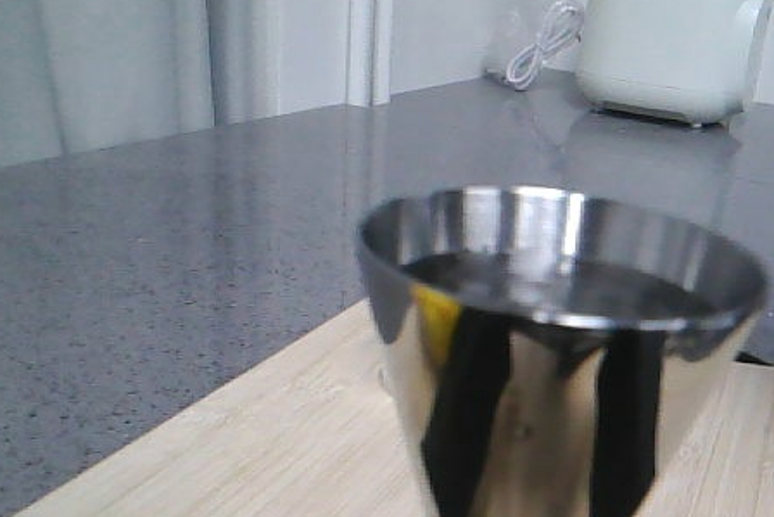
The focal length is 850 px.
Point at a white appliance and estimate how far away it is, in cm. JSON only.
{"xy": [671, 42], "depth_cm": 94.9}
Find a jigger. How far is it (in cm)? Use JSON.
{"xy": [560, 329], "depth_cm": 7.6}
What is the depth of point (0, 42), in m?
0.539
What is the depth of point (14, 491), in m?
0.259
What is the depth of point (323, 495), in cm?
24.3
